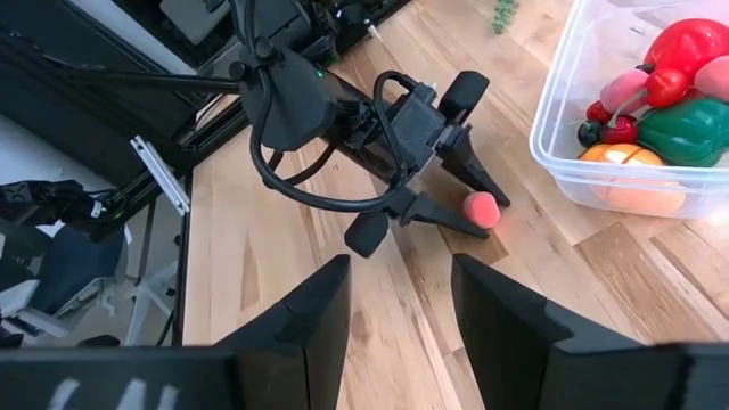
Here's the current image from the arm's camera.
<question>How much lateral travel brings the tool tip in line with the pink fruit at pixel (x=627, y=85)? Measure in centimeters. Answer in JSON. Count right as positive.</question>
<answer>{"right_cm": 18.0}</answer>
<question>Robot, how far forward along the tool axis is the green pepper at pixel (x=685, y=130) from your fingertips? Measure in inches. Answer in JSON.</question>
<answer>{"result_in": 6.0}</answer>
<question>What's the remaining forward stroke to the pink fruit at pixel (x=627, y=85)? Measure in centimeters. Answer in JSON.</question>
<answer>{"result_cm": 19.4}</answer>
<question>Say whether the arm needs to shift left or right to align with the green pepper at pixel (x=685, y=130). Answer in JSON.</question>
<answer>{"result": "right"}</answer>
